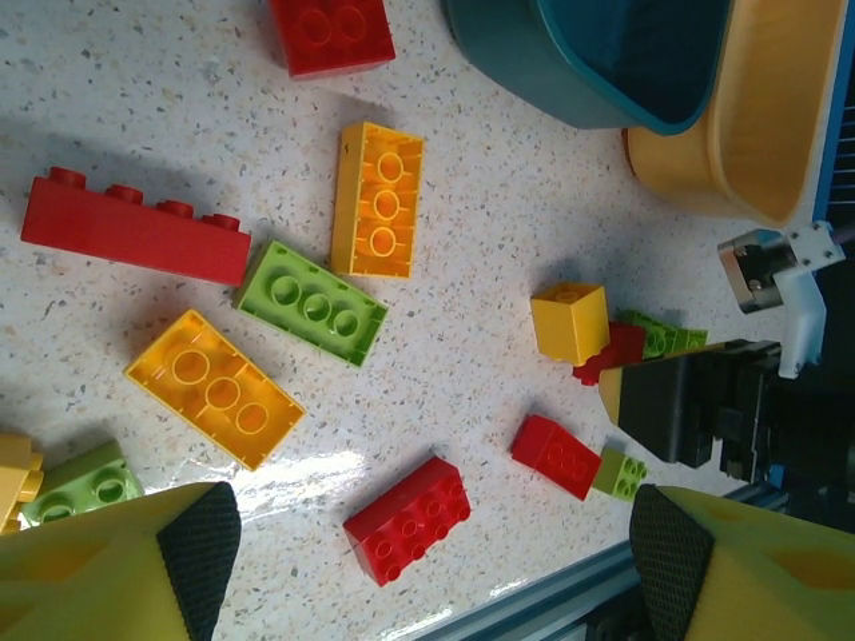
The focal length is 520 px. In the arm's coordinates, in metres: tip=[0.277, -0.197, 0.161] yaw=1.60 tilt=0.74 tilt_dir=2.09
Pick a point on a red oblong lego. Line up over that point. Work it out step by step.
Red oblong lego: pixel (408, 521)
Going straight down, the gripper lands at: (218, 370)
Gap right in the image ≈ 0.085 m
Gap up in the image ≈ -0.090 m
Image right, in the arm's axes = (cos(yaw), sin(yaw)) = (cos(1.60), sin(1.60)) = (-0.029, 1.000)
Image up, in the arm's axes = (-sin(yaw), cos(yaw)) = (-1.000, -0.029)
Move = gap right · image right + gap up · image up = 0.085 · (-0.029, 1.000) + (-0.090) · (-1.000, -0.029) = (0.088, 0.088) m
Target = tip + move = (0.277, -0.197) + (0.088, 0.088) = (0.365, -0.109) m
Length of the move = √(0.088² + 0.088²) = 0.124 m
Lined up already (within 0.02 m)? 0.124 ≥ 0.02, so no
